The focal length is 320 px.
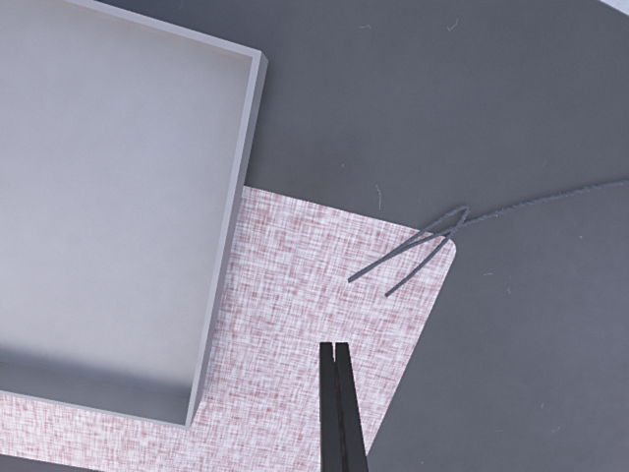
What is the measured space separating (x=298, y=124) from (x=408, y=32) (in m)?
0.092

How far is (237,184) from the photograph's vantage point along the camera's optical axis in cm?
21.5

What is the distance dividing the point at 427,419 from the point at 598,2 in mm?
358

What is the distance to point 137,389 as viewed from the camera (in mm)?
301

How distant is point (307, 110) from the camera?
0.225 meters

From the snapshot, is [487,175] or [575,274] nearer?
[487,175]

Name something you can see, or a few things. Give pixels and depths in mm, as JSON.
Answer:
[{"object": "tray", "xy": [117, 204], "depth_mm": 243}]

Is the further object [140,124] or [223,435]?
[223,435]

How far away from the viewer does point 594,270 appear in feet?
0.877

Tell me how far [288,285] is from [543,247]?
209 mm

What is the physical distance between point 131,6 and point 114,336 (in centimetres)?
25.4

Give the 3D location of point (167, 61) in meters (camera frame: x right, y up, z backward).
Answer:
(-0.097, 0.115, -0.212)

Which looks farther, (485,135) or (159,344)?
(159,344)

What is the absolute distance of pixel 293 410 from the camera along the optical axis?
31.6cm

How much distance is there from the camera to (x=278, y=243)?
0.258m

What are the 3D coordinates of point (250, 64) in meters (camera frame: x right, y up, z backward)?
(-0.042, 0.113, -0.212)

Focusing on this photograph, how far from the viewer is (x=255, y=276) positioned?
0.878 ft

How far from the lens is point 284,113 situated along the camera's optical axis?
0.740 ft
